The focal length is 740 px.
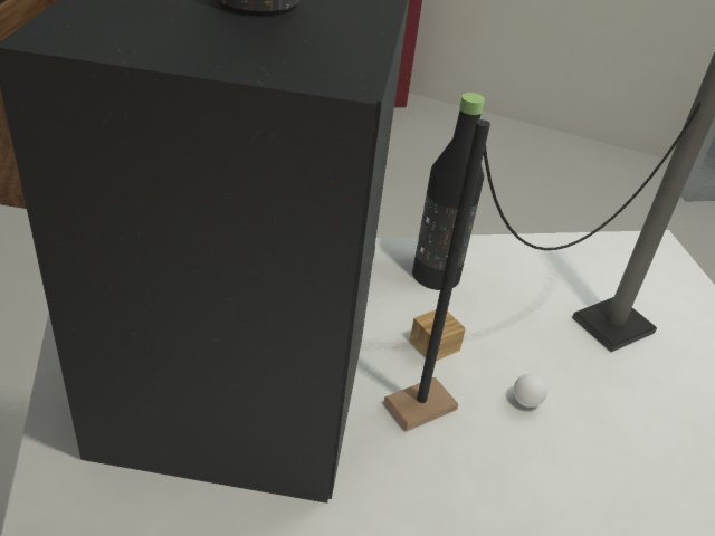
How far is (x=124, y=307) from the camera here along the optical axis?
683 millimetres

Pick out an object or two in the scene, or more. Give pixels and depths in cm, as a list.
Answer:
- ball [530,390]: 94.0 cm
- bottle [447,200]: 103.7 cm
- block [448,338]: 100.0 cm

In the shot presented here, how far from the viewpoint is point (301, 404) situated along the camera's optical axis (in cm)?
73.1

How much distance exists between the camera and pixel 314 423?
746mm

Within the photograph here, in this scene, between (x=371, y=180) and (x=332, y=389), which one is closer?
(x=371, y=180)

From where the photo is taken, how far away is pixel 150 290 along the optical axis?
66.5 cm

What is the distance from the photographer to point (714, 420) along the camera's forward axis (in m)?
0.980

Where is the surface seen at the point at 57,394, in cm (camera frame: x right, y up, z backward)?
(-36.6, -15.5, -90.8)

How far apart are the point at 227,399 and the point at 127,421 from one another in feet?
0.409

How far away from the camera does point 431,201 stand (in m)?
1.056

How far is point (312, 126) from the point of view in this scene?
1.783ft

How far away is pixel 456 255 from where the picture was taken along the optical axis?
2.587 ft

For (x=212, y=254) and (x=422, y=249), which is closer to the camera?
(x=212, y=254)

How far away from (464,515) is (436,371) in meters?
0.219

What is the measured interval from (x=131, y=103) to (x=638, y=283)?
755mm

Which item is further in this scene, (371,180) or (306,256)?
(306,256)

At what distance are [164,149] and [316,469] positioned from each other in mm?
390

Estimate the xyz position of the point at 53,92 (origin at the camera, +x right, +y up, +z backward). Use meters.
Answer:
(-0.227, 0.131, -0.555)
